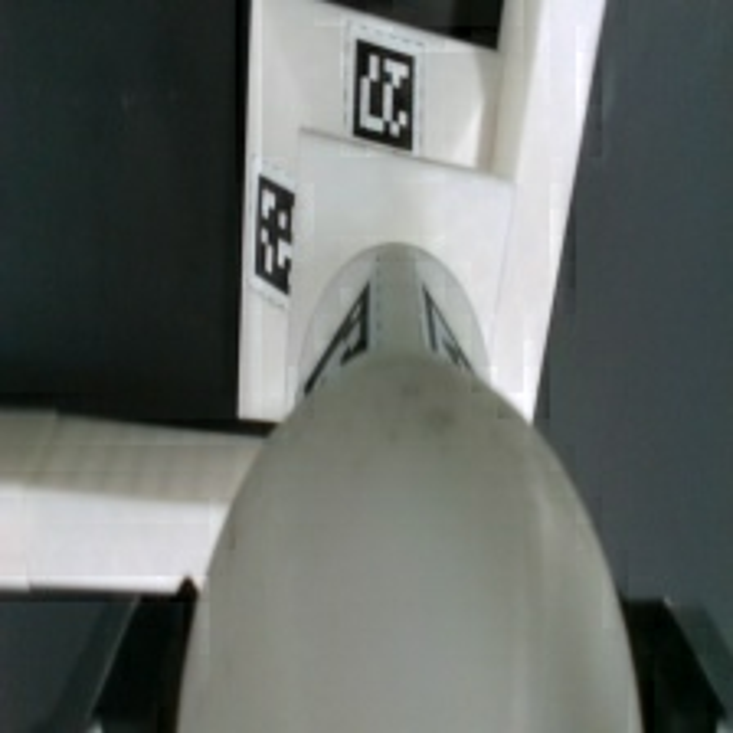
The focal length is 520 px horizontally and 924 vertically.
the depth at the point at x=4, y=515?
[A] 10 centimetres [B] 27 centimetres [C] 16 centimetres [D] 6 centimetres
C
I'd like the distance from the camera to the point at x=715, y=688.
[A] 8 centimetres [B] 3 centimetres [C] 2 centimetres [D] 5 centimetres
A
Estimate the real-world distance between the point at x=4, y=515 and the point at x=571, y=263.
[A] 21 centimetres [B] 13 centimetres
A
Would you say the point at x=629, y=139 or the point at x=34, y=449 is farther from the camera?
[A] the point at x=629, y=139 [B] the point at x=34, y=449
A
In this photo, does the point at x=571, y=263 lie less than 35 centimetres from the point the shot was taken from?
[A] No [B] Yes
B
